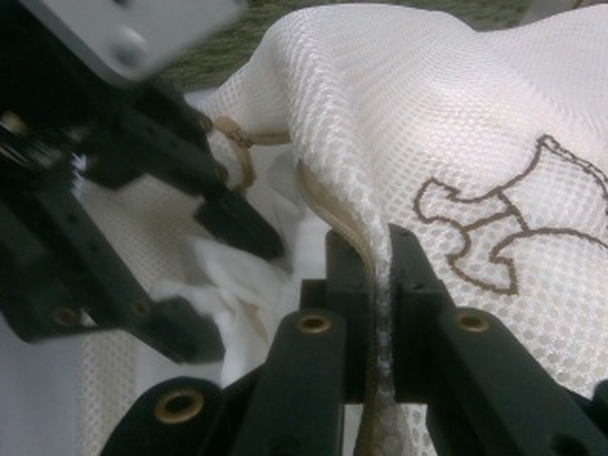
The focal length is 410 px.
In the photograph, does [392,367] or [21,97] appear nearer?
[392,367]

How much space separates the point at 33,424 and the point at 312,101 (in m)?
0.207

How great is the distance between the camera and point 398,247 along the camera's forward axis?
9.0 centimetres

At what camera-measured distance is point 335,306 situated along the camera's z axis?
7.7cm

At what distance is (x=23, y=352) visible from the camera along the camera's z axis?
0.220 metres

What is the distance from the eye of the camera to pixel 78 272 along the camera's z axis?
4.91 inches

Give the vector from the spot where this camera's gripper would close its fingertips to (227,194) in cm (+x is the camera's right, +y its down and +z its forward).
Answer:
(-4.9, -2.1, 7.5)

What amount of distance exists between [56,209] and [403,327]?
102 mm

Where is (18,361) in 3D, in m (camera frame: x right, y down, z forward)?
(-0.145, 0.068, 0.218)

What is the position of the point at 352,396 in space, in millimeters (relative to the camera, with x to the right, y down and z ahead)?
(9, 32, 77)

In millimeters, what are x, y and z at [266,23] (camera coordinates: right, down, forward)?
(-25, -142, 288)

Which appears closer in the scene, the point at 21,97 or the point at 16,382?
the point at 21,97

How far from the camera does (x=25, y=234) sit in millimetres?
116

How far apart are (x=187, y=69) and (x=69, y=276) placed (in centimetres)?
21.0

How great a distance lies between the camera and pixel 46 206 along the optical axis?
11.8 centimetres

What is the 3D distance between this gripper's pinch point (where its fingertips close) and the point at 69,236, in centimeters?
8.3

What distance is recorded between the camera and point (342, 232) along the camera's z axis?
0.094m

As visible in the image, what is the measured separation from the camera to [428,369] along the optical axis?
0.242ft

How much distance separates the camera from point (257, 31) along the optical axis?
0.290 metres

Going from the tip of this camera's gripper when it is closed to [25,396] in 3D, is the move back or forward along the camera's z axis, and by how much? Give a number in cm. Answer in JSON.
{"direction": "forward", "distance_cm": 10.0}

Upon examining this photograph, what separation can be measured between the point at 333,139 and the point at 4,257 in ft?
0.300

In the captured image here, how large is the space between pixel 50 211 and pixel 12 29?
1.81 inches

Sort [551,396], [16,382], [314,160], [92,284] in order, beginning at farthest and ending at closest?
1. [16,382]
2. [92,284]
3. [314,160]
4. [551,396]

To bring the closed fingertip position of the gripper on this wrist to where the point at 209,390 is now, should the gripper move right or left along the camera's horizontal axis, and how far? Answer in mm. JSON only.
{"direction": "left", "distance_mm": 29}

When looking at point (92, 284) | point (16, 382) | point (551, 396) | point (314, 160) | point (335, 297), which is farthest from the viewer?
point (16, 382)

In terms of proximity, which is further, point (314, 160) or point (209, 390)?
point (314, 160)

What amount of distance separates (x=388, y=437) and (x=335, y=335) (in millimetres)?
31
